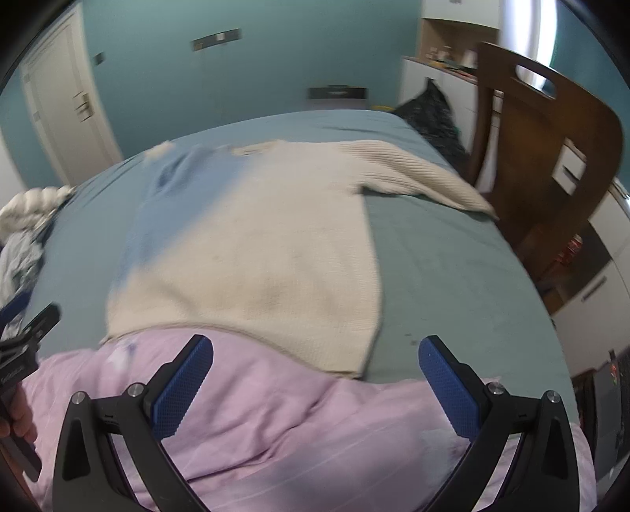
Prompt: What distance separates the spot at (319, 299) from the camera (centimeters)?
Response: 35.9 centimeters or so.

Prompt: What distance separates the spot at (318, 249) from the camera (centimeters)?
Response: 41.6 centimeters or so.

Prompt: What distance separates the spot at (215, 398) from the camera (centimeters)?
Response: 18.3 centimeters or so.

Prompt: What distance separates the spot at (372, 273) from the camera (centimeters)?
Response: 37.9 centimeters or so.

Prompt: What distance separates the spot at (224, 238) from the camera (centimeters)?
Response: 44.5 centimeters or so.

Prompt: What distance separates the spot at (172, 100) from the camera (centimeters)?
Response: 125.6 centimeters or so.

